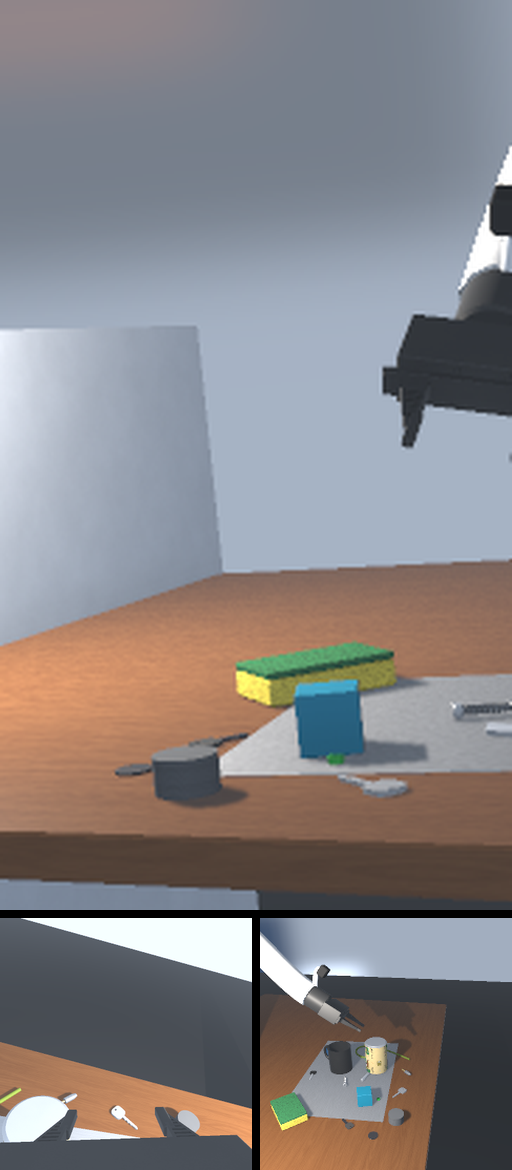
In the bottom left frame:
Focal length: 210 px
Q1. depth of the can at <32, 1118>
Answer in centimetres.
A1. 23.0 cm.

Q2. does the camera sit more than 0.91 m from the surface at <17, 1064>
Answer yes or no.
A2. No.

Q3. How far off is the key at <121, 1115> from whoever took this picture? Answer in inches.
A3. 15.1 in.

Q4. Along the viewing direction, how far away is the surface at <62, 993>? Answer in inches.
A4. 90.5 in.

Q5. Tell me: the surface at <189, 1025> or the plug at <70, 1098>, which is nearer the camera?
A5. The plug at <70, 1098>.

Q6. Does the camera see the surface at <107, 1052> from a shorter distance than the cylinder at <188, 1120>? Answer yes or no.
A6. No.

